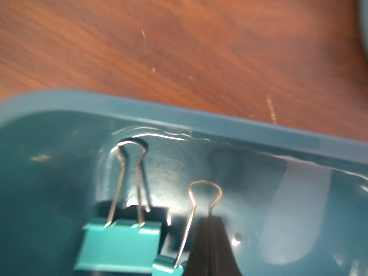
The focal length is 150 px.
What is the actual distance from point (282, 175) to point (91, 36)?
17.0cm

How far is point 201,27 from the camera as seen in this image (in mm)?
108

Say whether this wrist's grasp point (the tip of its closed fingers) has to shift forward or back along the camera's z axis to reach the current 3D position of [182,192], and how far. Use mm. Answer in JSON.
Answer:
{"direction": "forward", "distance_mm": 28}

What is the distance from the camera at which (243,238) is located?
0.12 metres

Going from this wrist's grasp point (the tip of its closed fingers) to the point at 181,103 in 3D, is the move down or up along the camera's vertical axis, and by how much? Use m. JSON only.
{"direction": "up", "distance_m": 0.075}

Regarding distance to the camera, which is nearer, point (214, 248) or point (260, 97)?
point (214, 248)

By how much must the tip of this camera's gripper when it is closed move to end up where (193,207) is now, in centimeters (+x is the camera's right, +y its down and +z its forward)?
(-0.2, 0.0, 2.8)

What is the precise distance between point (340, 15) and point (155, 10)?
0.13 metres

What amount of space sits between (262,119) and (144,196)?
106mm

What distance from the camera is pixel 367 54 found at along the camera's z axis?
9.4cm

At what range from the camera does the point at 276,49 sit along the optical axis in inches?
4.10

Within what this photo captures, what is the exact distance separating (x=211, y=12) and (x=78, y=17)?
0.09m

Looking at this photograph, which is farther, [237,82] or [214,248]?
[237,82]

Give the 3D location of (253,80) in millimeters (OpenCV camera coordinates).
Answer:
(52, -39, 108)

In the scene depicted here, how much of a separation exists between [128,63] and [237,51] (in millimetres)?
79

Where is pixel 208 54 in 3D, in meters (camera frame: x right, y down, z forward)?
(0.018, -0.056, 0.110)

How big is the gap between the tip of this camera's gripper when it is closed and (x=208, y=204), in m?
0.03

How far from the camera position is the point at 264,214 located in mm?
119

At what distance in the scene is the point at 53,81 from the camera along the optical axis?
0.12 metres

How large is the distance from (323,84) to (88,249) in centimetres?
20.5

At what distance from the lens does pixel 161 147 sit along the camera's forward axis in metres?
0.12

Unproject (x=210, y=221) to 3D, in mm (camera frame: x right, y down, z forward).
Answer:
(16, 45, 89)

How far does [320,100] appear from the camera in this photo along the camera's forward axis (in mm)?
104

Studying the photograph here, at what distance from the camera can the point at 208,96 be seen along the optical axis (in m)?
0.11

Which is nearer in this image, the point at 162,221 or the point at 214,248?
the point at 214,248
